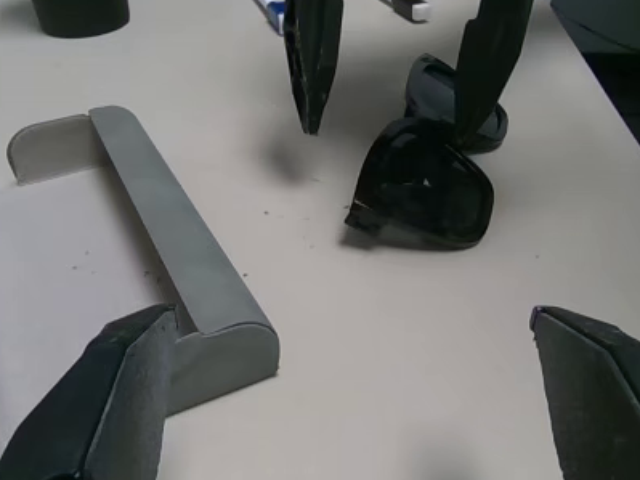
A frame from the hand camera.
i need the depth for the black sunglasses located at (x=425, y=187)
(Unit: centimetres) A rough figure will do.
Around 24 centimetres.

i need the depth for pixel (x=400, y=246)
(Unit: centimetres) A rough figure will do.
Around 25 centimetres.

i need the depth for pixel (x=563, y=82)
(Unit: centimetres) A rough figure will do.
Around 37 centimetres.

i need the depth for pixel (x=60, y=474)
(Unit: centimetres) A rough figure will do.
Around 8 centimetres.

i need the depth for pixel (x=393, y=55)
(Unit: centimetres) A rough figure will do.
Around 41 centimetres.

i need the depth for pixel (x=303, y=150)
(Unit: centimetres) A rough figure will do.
Around 31 centimetres.

